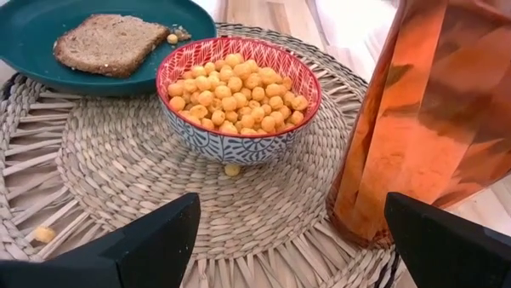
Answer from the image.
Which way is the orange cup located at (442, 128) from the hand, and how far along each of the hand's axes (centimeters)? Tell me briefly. You'd move 6.2 centimetres right, 2.6 centimetres up and 1.6 centimetres forward.
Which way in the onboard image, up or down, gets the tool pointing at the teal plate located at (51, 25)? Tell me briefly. It's up.
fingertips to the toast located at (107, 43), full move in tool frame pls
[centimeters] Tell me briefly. Head 17.5 centimetres left, 6.5 centimetres up and 20.1 centimetres forward.
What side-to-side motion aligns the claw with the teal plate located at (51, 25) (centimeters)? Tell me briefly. Looks like 23.5 centimetres left.
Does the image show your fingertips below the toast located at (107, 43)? Yes.
